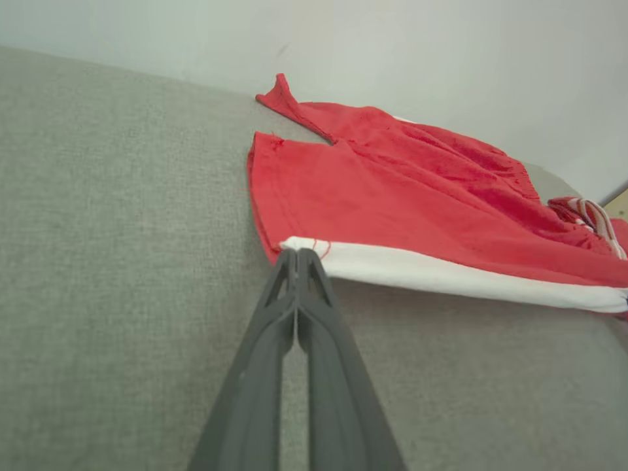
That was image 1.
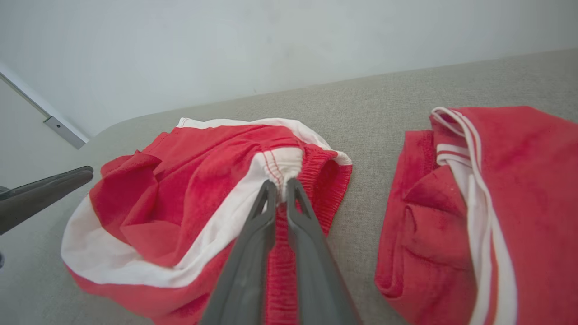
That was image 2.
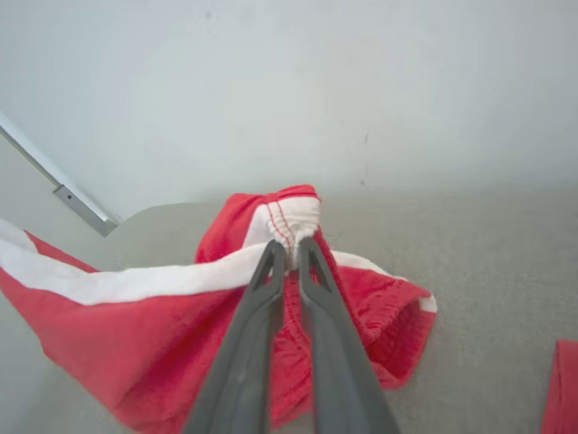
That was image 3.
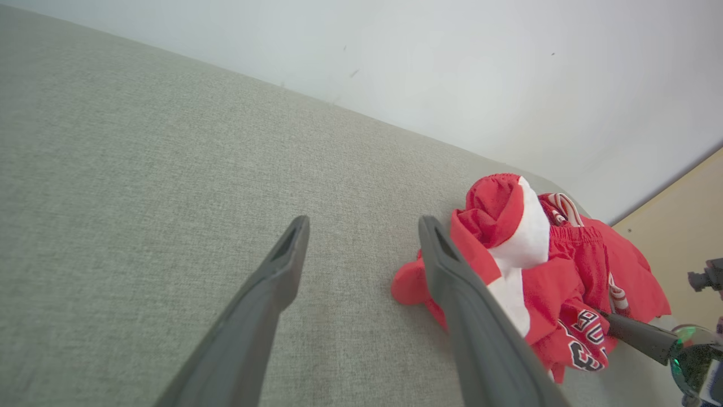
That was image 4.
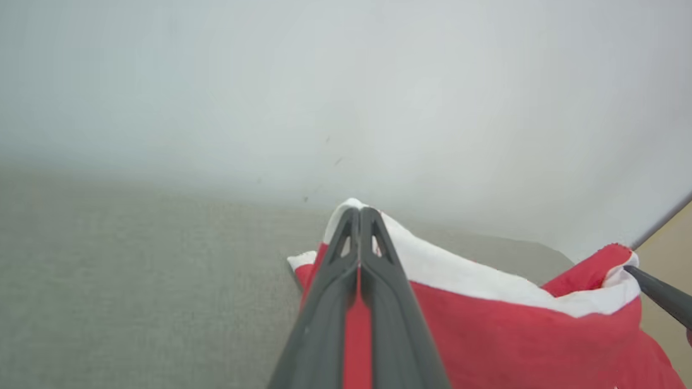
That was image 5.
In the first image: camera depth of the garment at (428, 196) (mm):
234
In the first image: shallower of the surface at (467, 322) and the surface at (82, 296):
surface at (82, 296)
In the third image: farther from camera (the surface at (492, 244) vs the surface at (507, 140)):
surface at (507, 140)
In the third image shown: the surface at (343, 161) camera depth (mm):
517
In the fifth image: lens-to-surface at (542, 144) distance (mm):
623
